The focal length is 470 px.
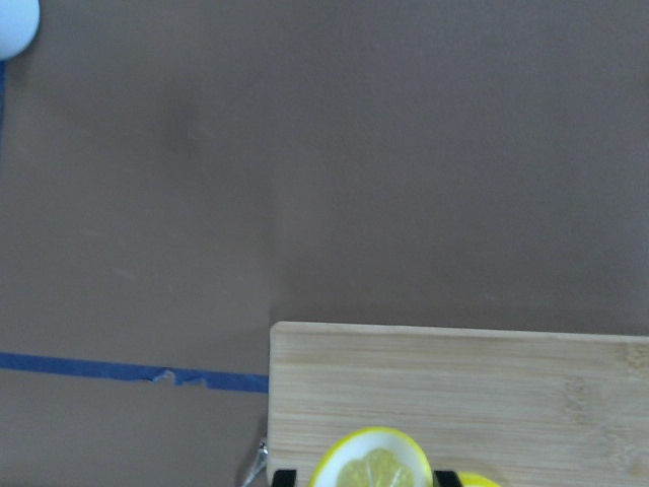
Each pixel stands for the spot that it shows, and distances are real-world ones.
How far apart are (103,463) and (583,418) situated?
276 mm

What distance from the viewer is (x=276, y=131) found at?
0.914ft

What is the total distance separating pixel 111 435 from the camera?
28.7 centimetres

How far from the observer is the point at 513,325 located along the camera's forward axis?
259mm

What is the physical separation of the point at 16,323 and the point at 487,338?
28.5 centimetres

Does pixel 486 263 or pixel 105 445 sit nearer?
pixel 486 263

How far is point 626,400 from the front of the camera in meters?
0.236

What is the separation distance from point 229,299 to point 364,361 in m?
0.088

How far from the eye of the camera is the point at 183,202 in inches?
11.24

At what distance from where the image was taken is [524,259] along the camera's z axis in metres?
0.260

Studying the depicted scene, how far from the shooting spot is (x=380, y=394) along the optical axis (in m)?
0.249

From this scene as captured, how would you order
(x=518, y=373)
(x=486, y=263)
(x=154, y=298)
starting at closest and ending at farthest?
1. (x=518, y=373)
2. (x=486, y=263)
3. (x=154, y=298)

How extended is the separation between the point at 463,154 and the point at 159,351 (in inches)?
8.41

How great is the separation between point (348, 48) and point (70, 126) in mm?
180

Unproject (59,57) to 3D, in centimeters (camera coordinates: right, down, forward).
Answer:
(-16.9, -11.7, 29.7)

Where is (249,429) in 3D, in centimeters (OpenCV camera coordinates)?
(-4.4, 11.0, 27.5)

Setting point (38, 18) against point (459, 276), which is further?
point (38, 18)

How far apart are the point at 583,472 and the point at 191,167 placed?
27.3cm

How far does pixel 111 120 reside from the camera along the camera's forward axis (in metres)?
0.292

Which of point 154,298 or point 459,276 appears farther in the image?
point 154,298

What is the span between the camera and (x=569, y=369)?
0.238 metres

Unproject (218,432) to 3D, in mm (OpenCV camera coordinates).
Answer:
(-63, 113, 278)

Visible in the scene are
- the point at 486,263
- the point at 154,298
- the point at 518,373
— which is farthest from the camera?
the point at 154,298
